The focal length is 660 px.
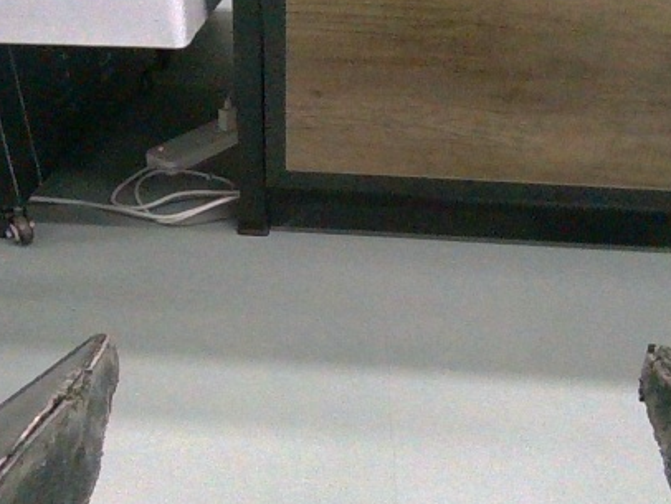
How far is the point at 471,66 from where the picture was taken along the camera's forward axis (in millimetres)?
871

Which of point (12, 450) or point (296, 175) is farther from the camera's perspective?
point (296, 175)

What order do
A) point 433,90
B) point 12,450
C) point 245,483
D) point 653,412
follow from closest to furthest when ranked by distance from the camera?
point 12,450
point 653,412
point 245,483
point 433,90

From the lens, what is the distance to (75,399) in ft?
0.277

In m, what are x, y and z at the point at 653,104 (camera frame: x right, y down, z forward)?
(0.431, -0.200, 0.890)

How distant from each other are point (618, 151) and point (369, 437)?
0.536m

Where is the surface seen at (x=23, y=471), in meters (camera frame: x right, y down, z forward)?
(-0.035, 0.025, 0.074)

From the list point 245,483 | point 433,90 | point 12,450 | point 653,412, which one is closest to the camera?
point 12,450

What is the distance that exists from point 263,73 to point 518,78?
347mm

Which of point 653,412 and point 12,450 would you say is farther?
point 653,412

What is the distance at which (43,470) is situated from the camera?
0.257ft

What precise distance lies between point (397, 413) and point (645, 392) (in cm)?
70.2

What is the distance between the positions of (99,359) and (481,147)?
896 mm

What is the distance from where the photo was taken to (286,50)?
2.880 ft

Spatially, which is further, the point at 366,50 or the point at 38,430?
the point at 366,50

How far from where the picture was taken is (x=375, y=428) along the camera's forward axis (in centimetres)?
76.6

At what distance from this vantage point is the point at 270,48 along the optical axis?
0.878 m

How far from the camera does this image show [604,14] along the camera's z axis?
0.831 m

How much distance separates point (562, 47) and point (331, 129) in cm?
32.7

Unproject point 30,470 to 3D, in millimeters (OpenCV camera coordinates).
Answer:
(-35, 25, 76)

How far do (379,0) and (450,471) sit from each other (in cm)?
57.0

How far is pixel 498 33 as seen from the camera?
844mm

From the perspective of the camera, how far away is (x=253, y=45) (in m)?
0.879
